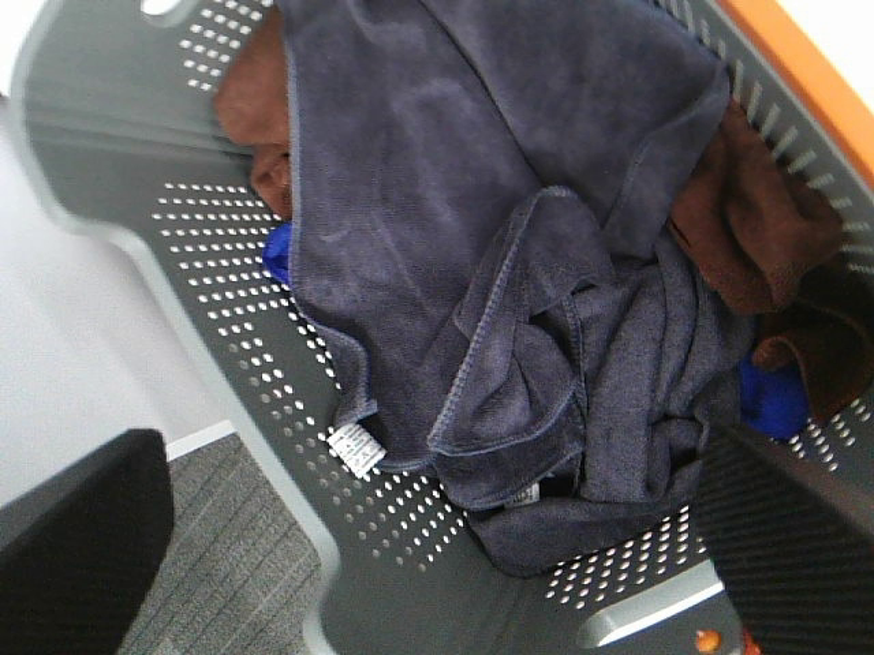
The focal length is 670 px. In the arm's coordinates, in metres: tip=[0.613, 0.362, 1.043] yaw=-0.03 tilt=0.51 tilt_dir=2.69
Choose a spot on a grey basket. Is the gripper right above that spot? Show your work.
Grey basket: at (131, 163)
Where the gripper would land: (647, 296)
Offset right in the picture ≈ -0.265 m
Offset up in the picture ≈ 0.061 m
Picture right, in the arm's axes = (cos(yaw), sin(yaw)) = (cos(-0.03), sin(-0.03)) = (1.000, -0.030)
Picture up, in the arm's axes = (-sin(yaw), cos(yaw)) = (0.030, 1.000)
Move = offset right × picture right + offset up × picture up = -0.265 × (1.000, -0.030) + 0.061 × (0.030, 1.000) = (-0.263, 0.069) m
Target = tip + move = (0.613, 0.362) + (-0.263, 0.069) = (0.350, 0.431) m
Length of the move = √((-0.263)² + 0.069²) = 0.272 m
Lined up (within 0.02 m)? 0.272 ≥ 0.02, so no
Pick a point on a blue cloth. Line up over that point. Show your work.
Blue cloth: at (774, 408)
Where the gripper would land: (647, 296)
Offset right in the picture ≈ 0.059 m
Offset up in the picture ≈ -0.046 m
Picture right, in the arm's axes = (cos(yaw), sin(yaw)) = (cos(-0.03), sin(-0.03)) = (1.000, -0.030)
Picture up, in the arm's axes = (-sin(yaw), cos(yaw)) = (0.030, 1.000)
Move = offset right × picture right + offset up × picture up = 0.059 × (1.000, -0.030) + (-0.046) × (0.030, 1.000) = (0.058, -0.048) m
Target = tip + move = (0.613, 0.362) + (0.058, -0.048) = (0.671, 0.314) m
Length of the move = √(0.058² + (-0.048)²) = 0.075 m
Lined up before moving (within 0.02 m)? 0.075 ≥ 0.02, so no
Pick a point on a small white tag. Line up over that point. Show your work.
Small white tag: at (359, 450)
Where the gripper would land: (647, 296)
Offset right in the picture ≈ -0.125 m
Offset up in the picture ≈ -0.081 m
Picture right, in the arm's axes = (cos(yaw), sin(yaw)) = (cos(-0.03), sin(-0.03)) = (1.000, -0.030)
Picture up, in the arm's axes = (-sin(yaw), cos(yaw)) = (0.030, 1.000)
Move = offset right × picture right + offset up × picture up = -0.125 × (1.000, -0.030) + (-0.081) × (0.030, 1.000) = (-0.127, -0.077) m
Target = tip + move = (0.613, 0.362) + (-0.127, -0.077) = (0.486, 0.285) m
Length of the move = √((-0.127)² + (-0.077)²) = 0.149 m
Lined up before moving (within 0.02 m)? 0.149 ≥ 0.02, so no
